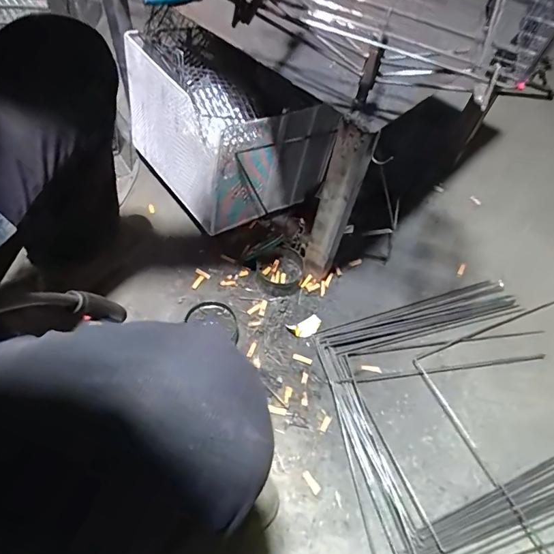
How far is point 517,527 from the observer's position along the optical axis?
60.1 centimetres

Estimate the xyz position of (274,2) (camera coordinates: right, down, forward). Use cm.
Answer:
(-0.3, -29.8, 44.6)

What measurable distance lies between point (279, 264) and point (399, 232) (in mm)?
294

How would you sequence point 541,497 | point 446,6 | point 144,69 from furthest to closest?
point 144,69 > point 541,497 > point 446,6

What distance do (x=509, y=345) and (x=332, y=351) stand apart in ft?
1.15

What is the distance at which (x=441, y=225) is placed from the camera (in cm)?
91.5

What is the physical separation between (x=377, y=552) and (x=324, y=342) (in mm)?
327

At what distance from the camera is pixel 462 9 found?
0.38 meters

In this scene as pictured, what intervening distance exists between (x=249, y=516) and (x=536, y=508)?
17.19 inches

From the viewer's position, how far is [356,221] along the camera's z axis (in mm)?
864

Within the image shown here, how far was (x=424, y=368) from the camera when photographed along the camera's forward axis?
74.8 centimetres

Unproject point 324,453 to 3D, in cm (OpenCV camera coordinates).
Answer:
(7.6, 28.4, 65.1)

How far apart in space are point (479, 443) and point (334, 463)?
24.4 cm

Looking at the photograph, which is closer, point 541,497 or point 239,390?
point 239,390

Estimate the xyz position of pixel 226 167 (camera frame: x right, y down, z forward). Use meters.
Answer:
(-0.093, -0.203, 0.758)

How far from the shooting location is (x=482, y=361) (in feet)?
2.48

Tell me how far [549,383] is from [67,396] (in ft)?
2.72

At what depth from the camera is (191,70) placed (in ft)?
2.33

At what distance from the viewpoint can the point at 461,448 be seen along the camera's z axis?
0.67 m

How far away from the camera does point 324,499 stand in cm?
61.5

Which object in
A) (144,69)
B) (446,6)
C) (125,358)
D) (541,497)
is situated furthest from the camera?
(144,69)

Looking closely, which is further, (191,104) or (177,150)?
(177,150)
